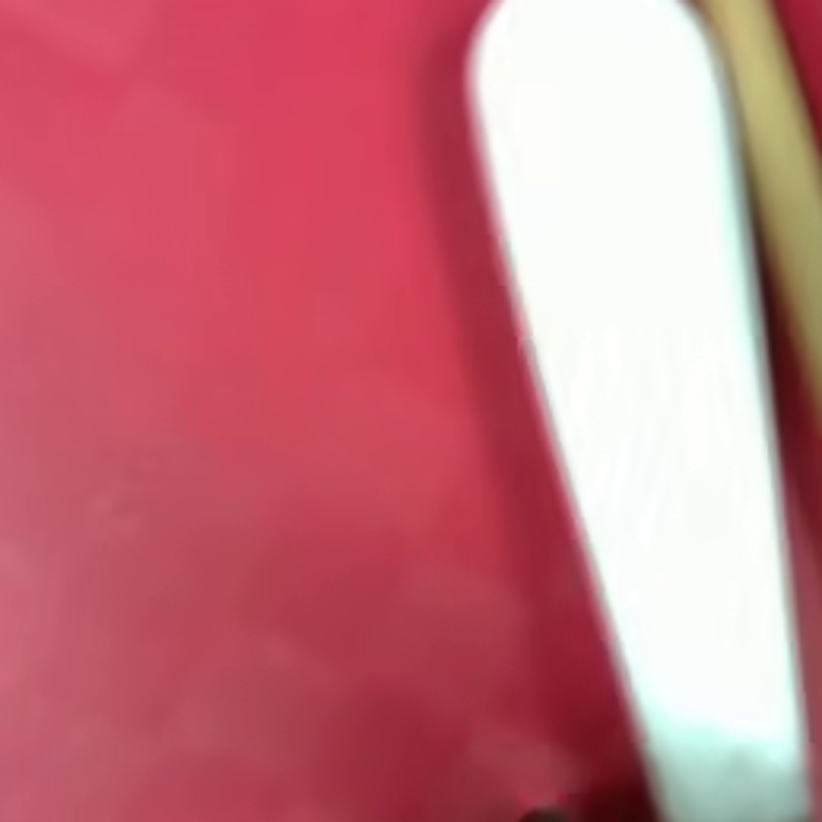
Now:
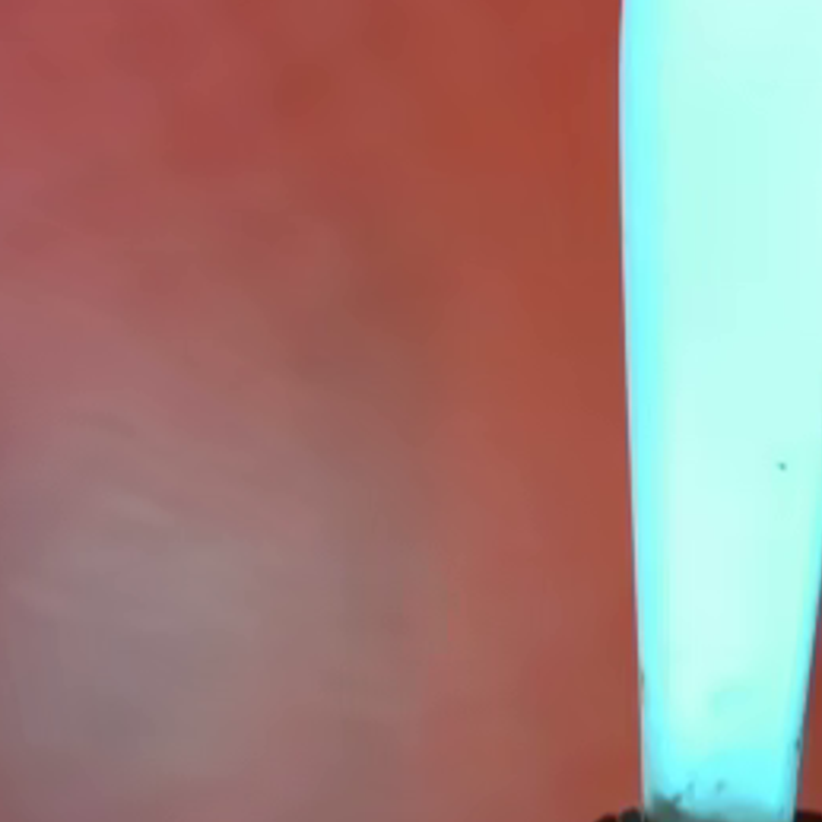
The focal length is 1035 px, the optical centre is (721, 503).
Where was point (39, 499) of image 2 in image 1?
out of view
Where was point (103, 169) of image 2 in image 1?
out of view
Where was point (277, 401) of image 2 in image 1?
out of view
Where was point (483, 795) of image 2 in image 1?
out of view
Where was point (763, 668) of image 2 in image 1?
moved
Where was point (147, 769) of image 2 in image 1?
out of view
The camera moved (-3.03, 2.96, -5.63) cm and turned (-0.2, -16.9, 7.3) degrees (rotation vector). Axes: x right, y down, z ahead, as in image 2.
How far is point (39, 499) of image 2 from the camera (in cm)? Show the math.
Match in image 1: out of view, so can't triangulate
Depth ~ 15.8 cm
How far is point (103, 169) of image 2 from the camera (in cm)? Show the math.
Match in image 1: out of view, so can't triangulate
Depth ~ 15.5 cm
